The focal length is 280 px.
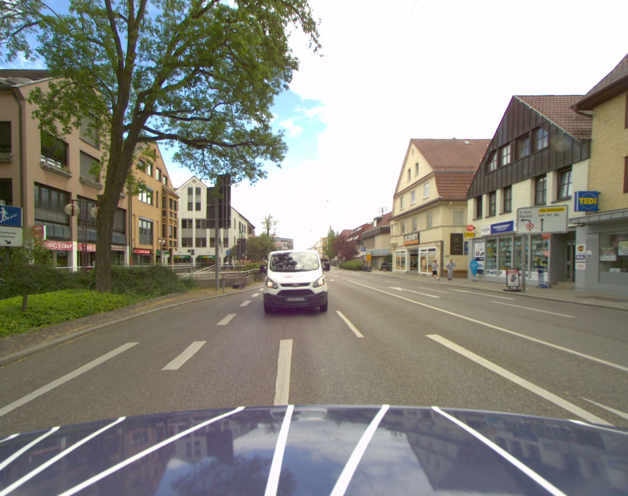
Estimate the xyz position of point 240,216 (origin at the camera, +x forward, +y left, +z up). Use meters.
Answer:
(51.59, 13.96, 5.70)

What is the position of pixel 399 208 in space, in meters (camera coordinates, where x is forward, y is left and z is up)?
(37.54, -10.76, 5.00)

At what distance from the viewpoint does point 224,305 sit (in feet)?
35.7

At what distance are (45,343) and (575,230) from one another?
68.2ft

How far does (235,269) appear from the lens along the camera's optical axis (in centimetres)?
4262

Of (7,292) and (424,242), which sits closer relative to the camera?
(7,292)

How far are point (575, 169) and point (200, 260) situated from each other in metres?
52.1

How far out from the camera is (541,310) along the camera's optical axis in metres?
9.84

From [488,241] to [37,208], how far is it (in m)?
30.2

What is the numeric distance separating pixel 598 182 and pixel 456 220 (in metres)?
13.2

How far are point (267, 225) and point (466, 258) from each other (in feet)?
165

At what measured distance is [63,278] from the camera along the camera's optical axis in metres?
10.2

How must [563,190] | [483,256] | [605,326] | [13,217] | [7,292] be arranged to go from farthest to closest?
[483,256]
[563,190]
[13,217]
[7,292]
[605,326]

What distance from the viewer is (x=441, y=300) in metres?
11.9

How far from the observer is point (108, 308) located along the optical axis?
762 centimetres

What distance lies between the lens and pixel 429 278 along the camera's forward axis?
87.2 feet

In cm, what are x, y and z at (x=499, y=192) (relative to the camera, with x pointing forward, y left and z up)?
(2006, -1219, 359)

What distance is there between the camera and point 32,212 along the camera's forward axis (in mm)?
15287

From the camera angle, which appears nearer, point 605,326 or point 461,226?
point 605,326

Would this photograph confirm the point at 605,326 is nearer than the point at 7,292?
Yes

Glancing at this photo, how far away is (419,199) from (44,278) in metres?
31.5

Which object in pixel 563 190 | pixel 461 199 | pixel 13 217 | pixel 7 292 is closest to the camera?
pixel 7 292

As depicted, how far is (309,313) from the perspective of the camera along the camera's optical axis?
29.6 ft
